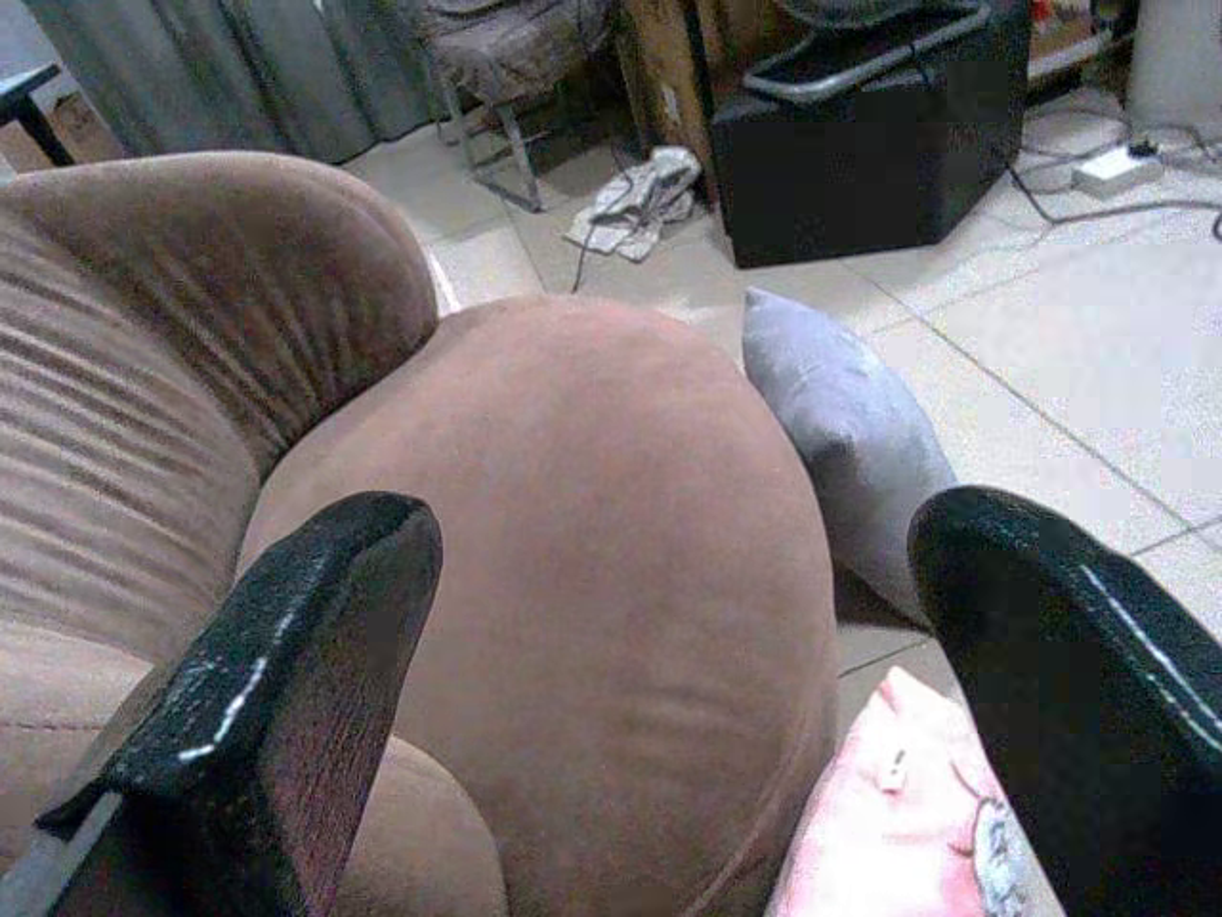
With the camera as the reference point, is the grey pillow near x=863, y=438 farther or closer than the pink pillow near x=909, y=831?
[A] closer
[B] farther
B
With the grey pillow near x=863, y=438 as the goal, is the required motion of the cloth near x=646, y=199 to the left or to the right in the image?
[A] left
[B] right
B
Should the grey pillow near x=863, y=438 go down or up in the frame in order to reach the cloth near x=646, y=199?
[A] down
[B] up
B
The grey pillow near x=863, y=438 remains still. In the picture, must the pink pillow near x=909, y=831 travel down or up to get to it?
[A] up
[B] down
A
